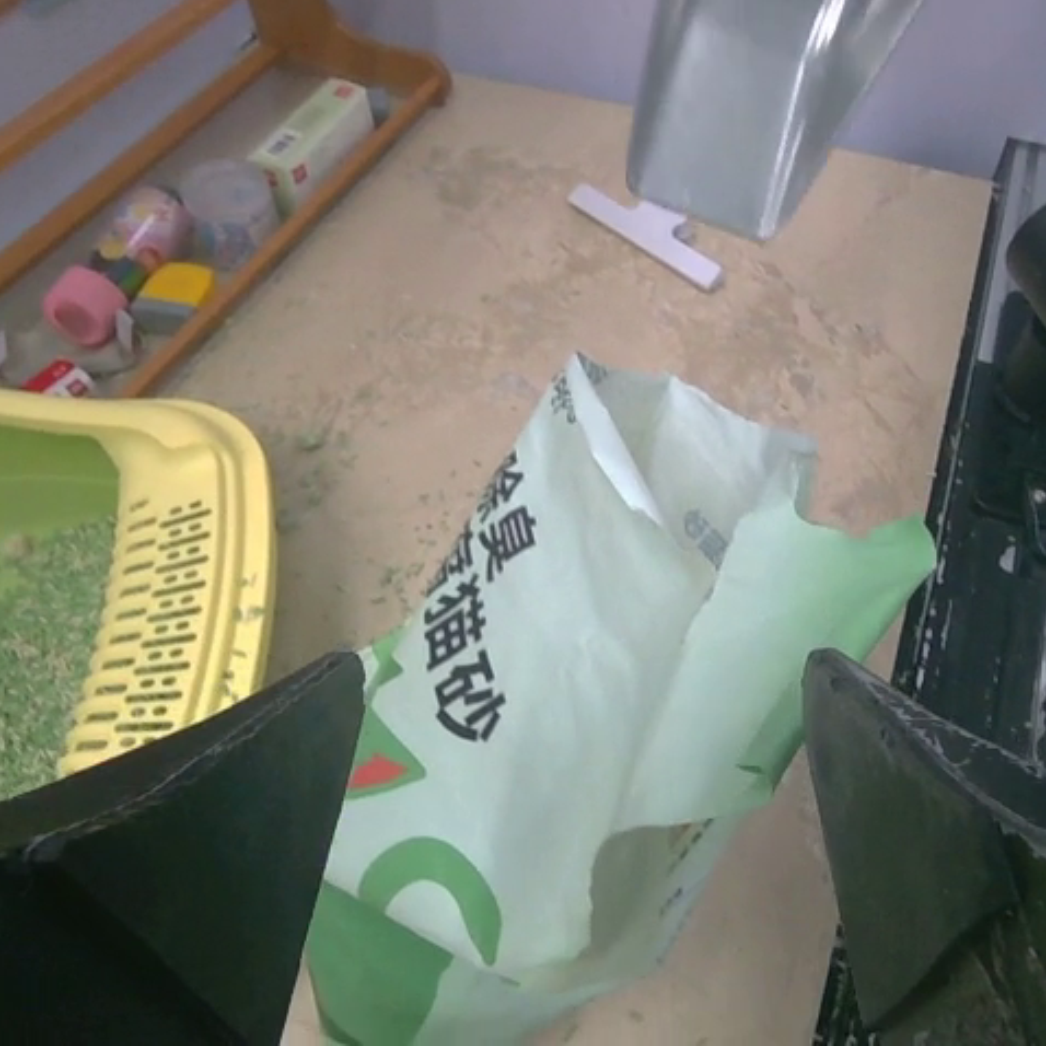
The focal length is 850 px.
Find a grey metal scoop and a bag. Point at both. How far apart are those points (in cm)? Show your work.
Grey metal scoop: at (751, 77), depth ≈ 25.4 cm
Bag: at (585, 707), depth ≈ 24.8 cm
Gap across the image ≈ 19.4 cm
Depth gap = 25.4 - 24.8 = 0.6 cm
Total distance = sqrt(gap across the image^2 + depth gap^2) = sqrt(19.4^2 + 0.6^2) = 19.4 cm
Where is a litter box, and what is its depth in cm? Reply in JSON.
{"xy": [12, 465], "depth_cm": 46.3}
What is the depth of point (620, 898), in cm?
25.0
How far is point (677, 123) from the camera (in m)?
0.26
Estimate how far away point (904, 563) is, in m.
0.21
